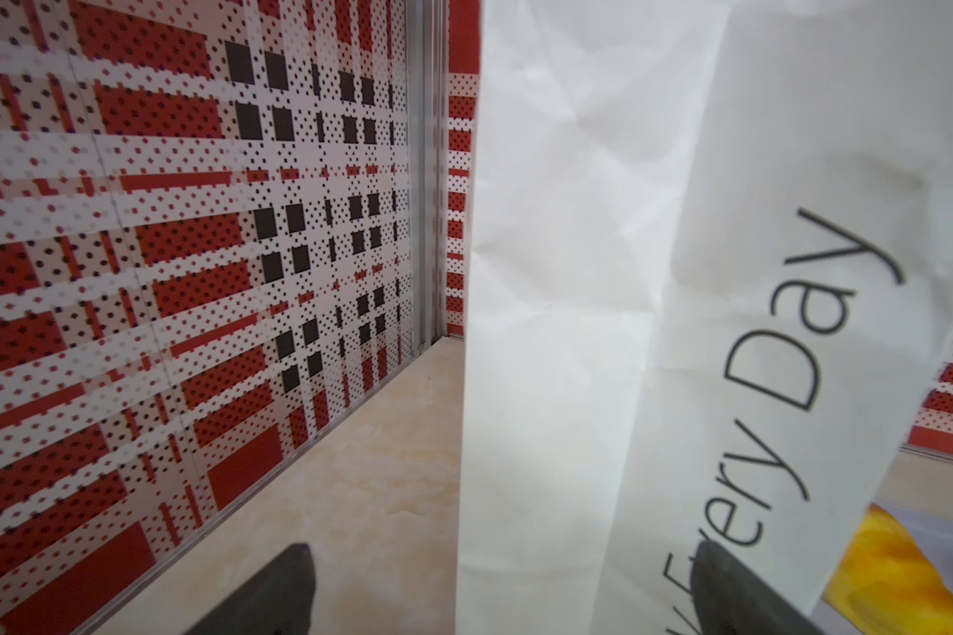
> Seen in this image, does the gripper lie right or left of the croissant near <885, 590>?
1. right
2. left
2.
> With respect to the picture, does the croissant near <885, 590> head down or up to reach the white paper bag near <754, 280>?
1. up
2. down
1.
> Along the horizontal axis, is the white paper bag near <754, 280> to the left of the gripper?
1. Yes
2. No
2.
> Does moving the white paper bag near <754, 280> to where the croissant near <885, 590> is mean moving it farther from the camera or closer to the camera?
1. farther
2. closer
1.
